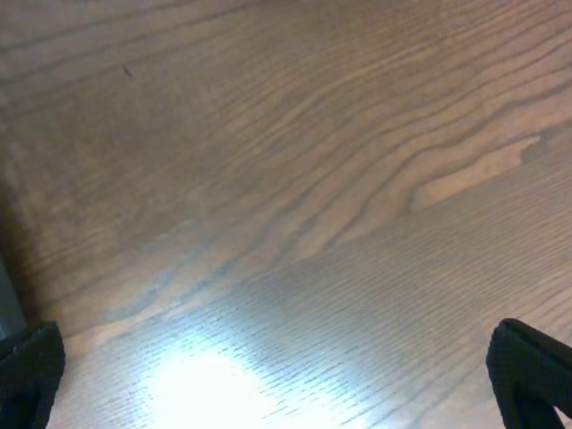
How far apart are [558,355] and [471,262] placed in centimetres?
28.0

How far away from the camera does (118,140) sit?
0.303 metres

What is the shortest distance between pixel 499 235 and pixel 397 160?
0.359 feet

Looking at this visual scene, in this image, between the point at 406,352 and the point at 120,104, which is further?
the point at 406,352

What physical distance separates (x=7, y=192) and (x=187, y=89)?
0.164m

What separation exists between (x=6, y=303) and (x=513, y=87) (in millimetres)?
431

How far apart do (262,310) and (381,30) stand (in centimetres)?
24.7

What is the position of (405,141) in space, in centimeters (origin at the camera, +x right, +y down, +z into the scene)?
(9.8, -6.0, 31.8)

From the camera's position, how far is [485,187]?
32.5cm

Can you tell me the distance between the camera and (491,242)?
1.077 ft

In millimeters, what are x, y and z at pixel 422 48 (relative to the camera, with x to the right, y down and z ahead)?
(111, -135, 313)

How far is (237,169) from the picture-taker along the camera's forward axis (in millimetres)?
311

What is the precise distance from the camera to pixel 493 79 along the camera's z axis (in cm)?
31.9

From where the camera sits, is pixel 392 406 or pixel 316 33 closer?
pixel 316 33

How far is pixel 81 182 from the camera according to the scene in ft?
0.997

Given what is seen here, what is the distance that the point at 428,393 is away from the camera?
13.17 inches

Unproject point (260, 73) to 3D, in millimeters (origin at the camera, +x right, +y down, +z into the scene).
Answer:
(-20, -113, 307)

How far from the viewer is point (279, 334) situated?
1.059 ft

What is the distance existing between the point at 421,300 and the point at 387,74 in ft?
0.623

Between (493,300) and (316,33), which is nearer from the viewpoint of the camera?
(316,33)

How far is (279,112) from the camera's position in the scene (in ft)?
1.016
